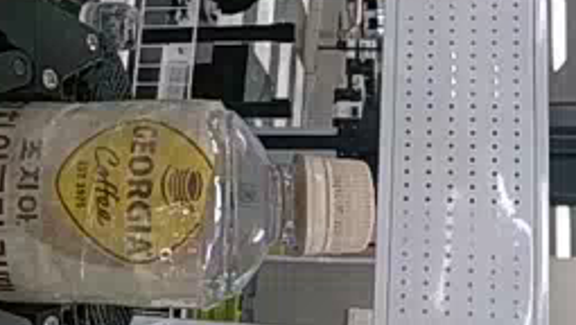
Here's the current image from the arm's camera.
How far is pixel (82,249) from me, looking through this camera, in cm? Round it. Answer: about 11cm
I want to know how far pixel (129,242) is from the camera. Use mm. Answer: about 110mm
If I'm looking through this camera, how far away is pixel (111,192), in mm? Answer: about 110mm
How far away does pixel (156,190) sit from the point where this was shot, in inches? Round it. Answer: about 4in
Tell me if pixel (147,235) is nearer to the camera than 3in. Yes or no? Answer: no
